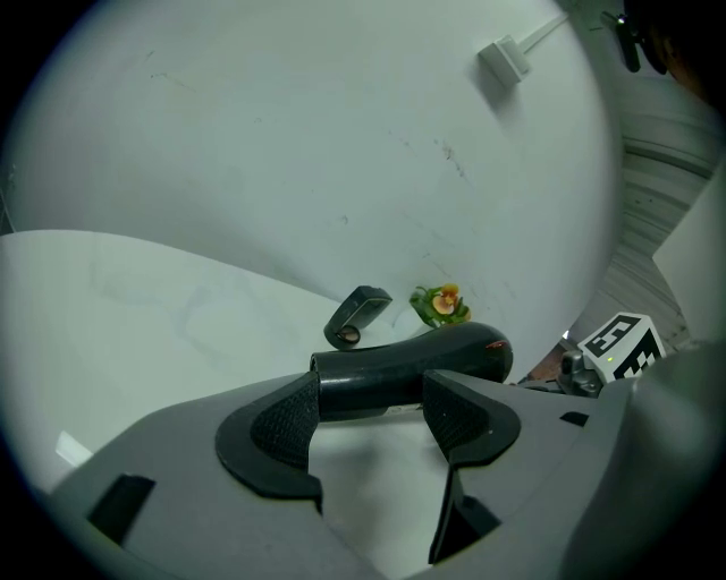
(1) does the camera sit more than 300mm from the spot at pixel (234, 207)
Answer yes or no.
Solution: No.
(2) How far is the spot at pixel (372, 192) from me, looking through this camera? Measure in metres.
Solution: It's 0.221m away.
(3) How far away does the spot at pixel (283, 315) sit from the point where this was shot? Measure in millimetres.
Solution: Estimated at 187mm.
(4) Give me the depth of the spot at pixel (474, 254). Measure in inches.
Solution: About 12.4in.
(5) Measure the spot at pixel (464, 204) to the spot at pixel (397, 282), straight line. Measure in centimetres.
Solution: approx 18.5cm
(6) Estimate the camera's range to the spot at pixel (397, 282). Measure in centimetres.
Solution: It's about 30.6cm away.
